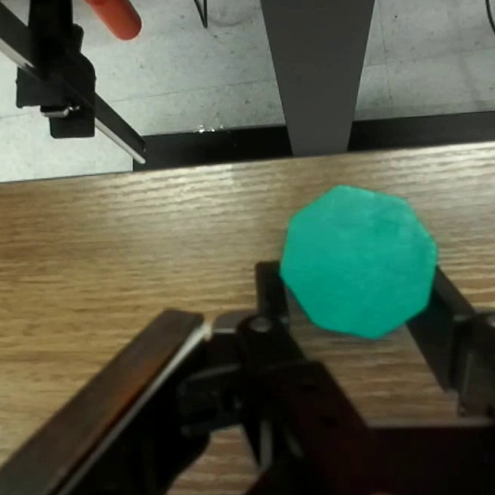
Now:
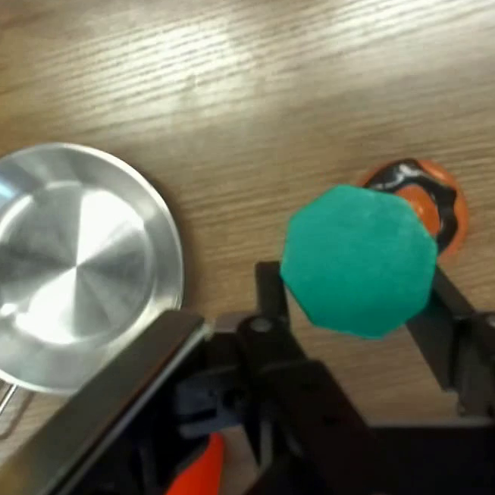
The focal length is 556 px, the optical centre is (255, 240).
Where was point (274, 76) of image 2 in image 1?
hidden
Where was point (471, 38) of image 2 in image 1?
out of view
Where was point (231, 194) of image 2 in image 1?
out of view
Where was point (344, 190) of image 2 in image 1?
moved
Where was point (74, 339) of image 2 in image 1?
out of view
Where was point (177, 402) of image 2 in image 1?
on the gripper
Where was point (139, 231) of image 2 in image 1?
out of view
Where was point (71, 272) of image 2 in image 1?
out of view
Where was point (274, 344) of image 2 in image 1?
on the gripper
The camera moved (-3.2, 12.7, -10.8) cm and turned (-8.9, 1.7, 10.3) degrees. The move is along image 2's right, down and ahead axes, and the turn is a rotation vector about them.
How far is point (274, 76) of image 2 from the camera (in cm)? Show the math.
Same point in image 1: hidden, so can't triangulate
Estimated depth ~ 30.9 cm
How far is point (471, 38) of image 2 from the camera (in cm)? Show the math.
Same point in image 1: out of view, so can't triangulate
Estimated depth ~ 29.7 cm
